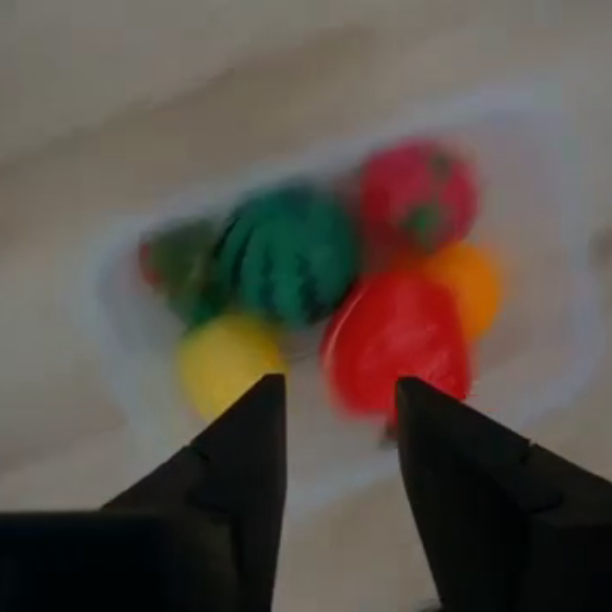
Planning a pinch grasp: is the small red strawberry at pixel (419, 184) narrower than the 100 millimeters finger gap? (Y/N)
Y
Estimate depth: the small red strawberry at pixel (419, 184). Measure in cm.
19 centimeters
